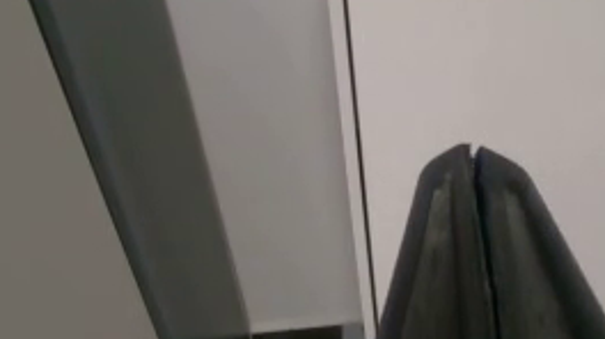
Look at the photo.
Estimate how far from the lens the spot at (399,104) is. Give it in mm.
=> around 470 mm
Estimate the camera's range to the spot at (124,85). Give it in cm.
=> around 56.5 cm
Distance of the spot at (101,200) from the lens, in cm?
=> around 52.8 cm
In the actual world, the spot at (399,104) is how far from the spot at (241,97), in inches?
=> around 12.2 in
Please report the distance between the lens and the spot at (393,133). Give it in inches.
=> around 19.0 in
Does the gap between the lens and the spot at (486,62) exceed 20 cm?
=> yes
